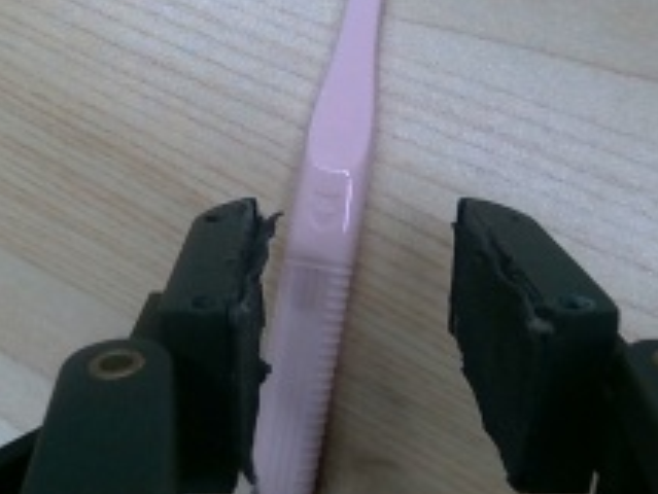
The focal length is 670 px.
Camera-to-point (171, 69) range? Roughly is fine.
The distance from the camera to point (171, 69) is 0.13 m.
Camera-to-point (560, 381) range? Roughly is fine.
The distance from the camera to point (560, 381) is 0.07 m.
Camera-to-point (628, 7) range? Roughly is fine.
The distance from the camera to point (628, 7) is 0.12 m.
Camera-to-point (319, 263) range? Roughly is fine.
The distance from the camera to point (319, 263) is 0.12 m.
